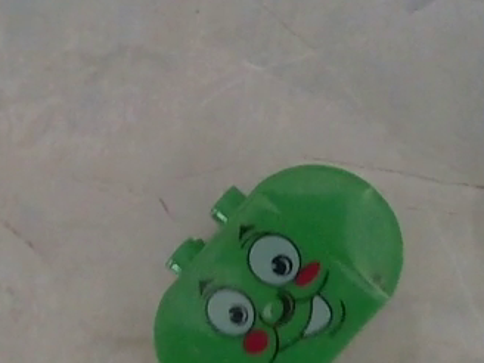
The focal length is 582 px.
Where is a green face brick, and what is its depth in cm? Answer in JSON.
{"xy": [278, 292], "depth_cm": 12.7}
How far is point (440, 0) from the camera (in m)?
0.151
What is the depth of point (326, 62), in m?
0.155
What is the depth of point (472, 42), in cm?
15.0
